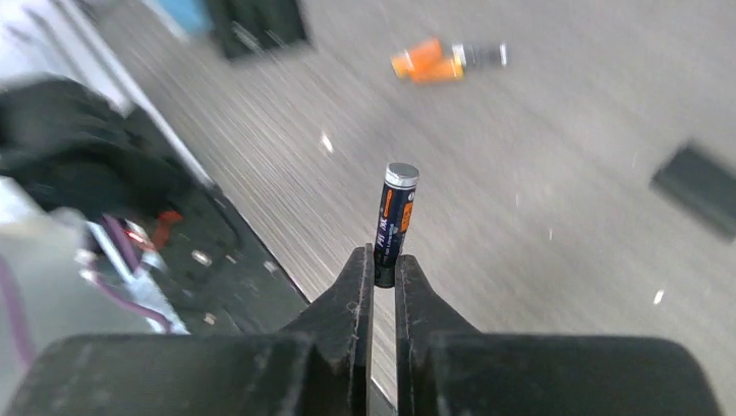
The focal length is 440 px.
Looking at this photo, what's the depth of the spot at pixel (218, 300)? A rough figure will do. ~386 mm.
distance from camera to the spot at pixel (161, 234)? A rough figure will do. ~410 mm.
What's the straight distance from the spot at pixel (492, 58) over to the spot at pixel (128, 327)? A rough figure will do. ~398 mm.
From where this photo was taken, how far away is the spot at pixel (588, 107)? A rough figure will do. ~319 mm.
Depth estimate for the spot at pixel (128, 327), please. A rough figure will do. ~414 mm.
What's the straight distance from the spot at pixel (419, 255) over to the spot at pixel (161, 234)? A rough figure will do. ~238 mm.
